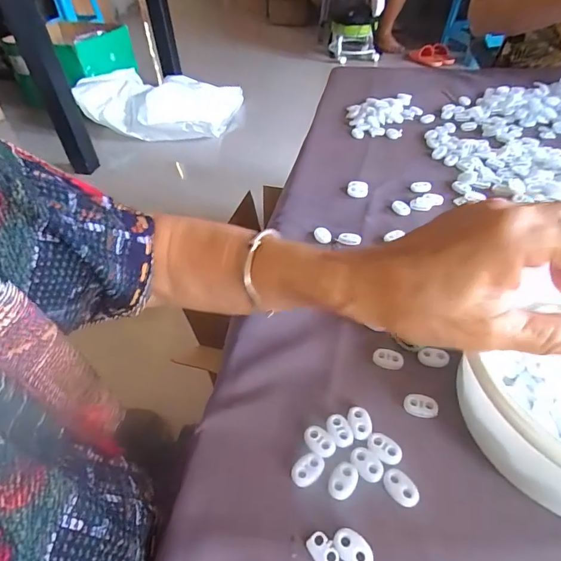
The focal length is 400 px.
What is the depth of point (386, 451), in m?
0.26
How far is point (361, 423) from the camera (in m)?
0.27
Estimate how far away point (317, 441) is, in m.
0.26
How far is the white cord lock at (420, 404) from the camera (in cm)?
27.9
